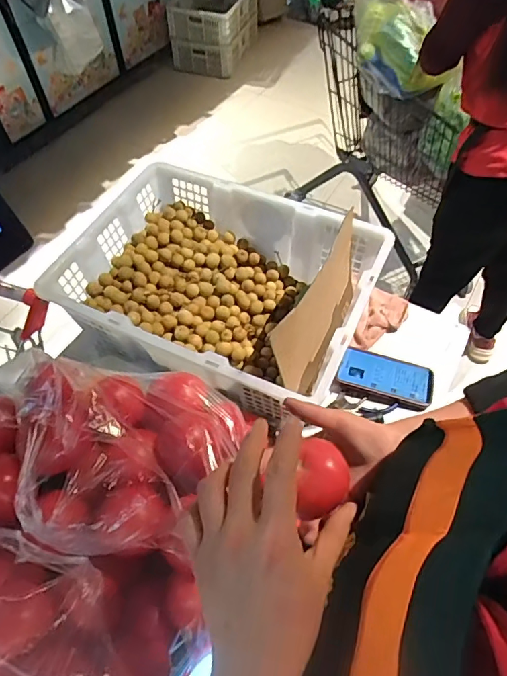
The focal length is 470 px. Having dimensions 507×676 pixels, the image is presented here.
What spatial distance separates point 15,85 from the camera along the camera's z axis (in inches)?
89.18

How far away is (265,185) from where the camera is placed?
2.310 meters

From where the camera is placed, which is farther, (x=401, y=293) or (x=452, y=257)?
(x=401, y=293)

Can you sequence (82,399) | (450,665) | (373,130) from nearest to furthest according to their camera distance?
1. (450,665)
2. (82,399)
3. (373,130)

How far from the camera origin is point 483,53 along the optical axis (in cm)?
87.6

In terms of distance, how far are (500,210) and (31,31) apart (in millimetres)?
2180

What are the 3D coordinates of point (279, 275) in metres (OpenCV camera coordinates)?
(0.048, -0.117, 0.876)

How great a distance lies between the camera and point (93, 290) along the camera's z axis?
31.26 inches

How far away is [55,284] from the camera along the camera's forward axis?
2.433 ft

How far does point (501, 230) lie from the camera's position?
1.147 m

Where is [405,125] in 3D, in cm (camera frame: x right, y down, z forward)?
(46.8, -65.4, 143.1)

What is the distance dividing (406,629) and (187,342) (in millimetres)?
584

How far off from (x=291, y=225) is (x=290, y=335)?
1.012 ft

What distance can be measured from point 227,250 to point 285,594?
0.689 metres

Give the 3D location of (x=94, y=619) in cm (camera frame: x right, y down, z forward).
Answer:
(-12.8, 22.7, 37.4)

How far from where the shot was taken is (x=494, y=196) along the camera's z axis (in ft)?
3.425

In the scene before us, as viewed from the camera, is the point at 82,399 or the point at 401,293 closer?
the point at 82,399

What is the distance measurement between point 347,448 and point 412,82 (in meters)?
1.235

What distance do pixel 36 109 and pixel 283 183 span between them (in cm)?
131.0

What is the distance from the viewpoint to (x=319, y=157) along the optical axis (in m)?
2.504

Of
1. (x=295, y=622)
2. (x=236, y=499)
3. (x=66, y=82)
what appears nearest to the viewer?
(x=295, y=622)

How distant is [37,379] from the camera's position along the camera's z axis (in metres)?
0.461
